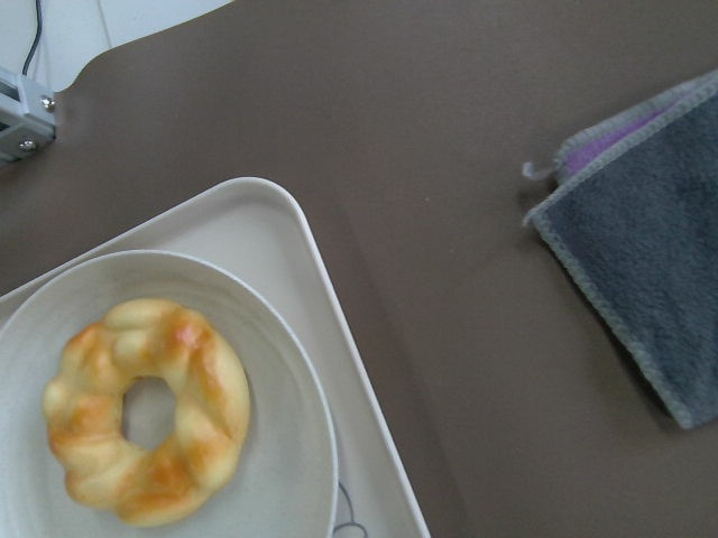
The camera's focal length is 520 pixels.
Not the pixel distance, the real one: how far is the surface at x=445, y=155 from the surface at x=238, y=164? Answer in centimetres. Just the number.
11
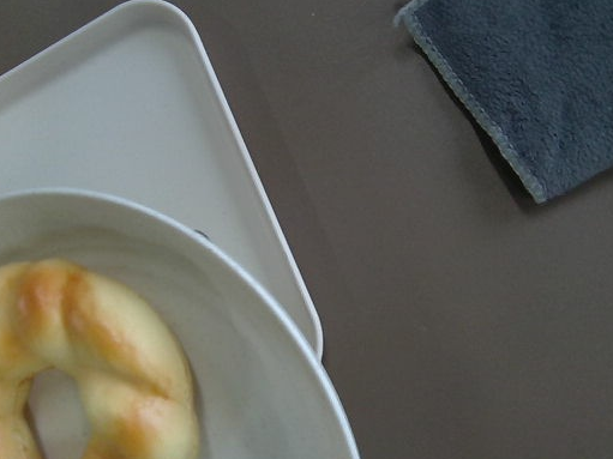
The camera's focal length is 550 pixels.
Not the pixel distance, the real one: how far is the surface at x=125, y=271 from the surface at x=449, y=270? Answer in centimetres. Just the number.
14
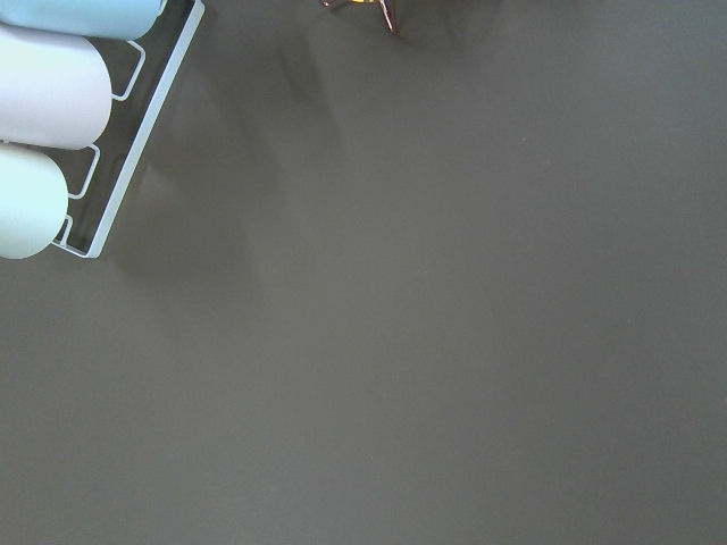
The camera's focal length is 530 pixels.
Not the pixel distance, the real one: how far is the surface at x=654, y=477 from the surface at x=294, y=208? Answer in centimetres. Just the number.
33
